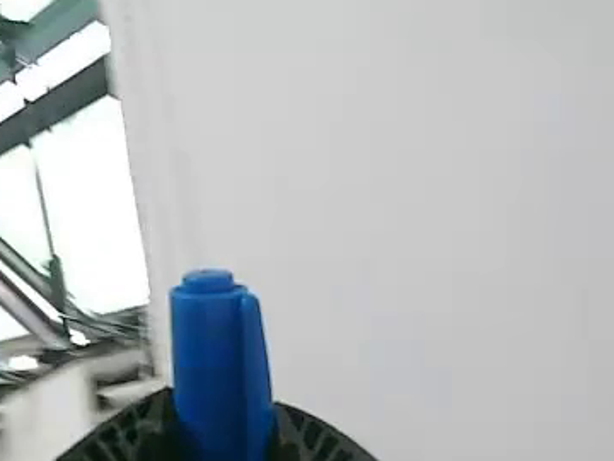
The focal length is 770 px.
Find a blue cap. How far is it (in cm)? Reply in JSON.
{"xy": [220, 359], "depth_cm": 11.5}
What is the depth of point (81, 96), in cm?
110.7
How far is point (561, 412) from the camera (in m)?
0.495
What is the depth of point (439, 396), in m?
0.554
